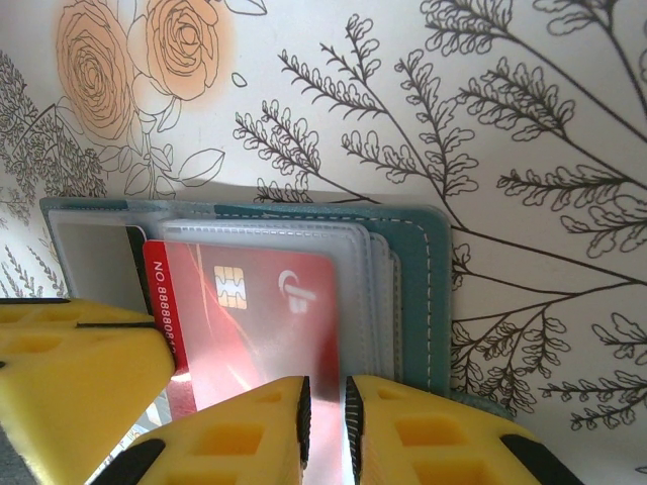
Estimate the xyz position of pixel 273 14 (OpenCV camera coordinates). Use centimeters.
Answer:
(-1.1, -4.6, 8.0)

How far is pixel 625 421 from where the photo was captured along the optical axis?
0.226ft

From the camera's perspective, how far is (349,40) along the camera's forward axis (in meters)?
0.073

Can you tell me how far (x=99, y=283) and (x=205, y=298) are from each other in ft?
0.193

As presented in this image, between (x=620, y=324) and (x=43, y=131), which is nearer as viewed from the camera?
(x=620, y=324)

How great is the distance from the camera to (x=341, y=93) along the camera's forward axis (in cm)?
7.8

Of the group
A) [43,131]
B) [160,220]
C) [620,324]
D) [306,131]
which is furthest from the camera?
[43,131]

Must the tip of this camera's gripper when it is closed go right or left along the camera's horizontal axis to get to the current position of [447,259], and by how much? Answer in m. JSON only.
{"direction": "right", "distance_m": 0.022}

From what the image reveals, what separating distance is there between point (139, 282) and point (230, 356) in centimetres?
4.0

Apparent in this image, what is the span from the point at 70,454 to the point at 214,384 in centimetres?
3.9

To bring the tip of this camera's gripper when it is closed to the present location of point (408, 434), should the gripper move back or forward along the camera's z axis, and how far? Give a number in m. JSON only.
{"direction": "back", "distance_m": 0.022}

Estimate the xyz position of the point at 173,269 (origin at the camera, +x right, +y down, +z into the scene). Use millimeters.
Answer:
(-42, 7, 108)

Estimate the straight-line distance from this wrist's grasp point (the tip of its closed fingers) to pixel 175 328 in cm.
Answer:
5.2

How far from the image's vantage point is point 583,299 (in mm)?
66

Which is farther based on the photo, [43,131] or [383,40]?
[43,131]

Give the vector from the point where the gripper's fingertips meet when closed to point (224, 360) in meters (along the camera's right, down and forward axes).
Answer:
(-0.030, -0.002, 0.018)

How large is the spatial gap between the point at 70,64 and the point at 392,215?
115 millimetres

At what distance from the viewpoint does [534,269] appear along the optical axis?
0.226 feet

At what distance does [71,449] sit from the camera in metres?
0.087

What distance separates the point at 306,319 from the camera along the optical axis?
9.2 centimetres

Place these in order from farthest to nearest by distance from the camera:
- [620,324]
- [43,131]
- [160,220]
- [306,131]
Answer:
[43,131] > [160,220] > [306,131] > [620,324]

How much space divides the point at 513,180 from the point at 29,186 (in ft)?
0.612

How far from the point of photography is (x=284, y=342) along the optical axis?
0.320ft

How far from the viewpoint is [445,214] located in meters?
0.074

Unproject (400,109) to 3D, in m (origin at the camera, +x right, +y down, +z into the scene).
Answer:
(0.014, -0.024, 0.072)

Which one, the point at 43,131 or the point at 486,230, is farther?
the point at 43,131
